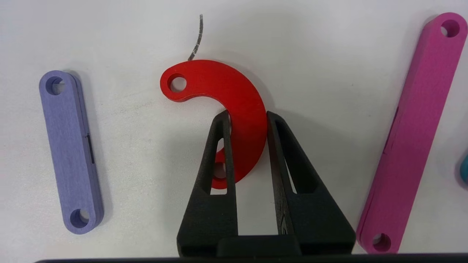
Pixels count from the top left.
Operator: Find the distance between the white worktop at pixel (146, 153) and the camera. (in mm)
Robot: About 128 mm.
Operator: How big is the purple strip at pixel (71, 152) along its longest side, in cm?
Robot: About 8.7 cm.
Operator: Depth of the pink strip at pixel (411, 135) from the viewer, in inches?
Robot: About 4.5 in.
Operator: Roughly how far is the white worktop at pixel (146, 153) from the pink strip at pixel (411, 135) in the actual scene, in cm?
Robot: About 13.5 cm.
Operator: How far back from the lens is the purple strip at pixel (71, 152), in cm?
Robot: About 12.3 cm.
